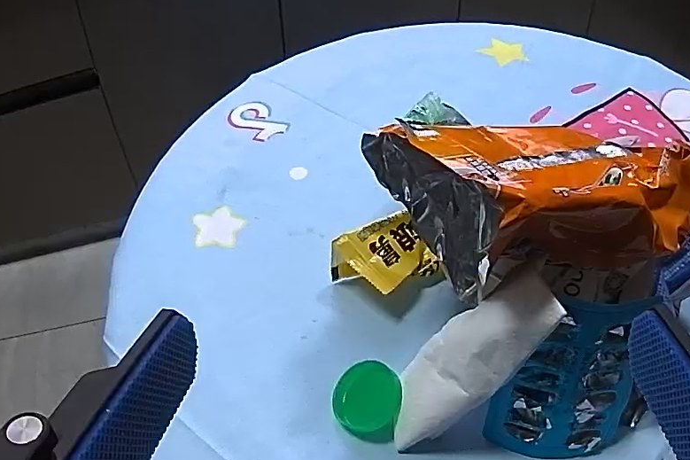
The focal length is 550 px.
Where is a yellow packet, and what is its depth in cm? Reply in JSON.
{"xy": [383, 253], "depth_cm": 30.7}
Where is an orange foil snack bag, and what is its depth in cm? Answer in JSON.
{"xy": [575, 198], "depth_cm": 18.0}
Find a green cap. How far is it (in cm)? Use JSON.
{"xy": [368, 390], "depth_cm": 25.9}
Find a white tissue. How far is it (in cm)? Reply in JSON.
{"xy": [457, 370], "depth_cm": 22.6}
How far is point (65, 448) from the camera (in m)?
0.06
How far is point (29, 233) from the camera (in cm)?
94.1
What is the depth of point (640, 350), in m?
0.11
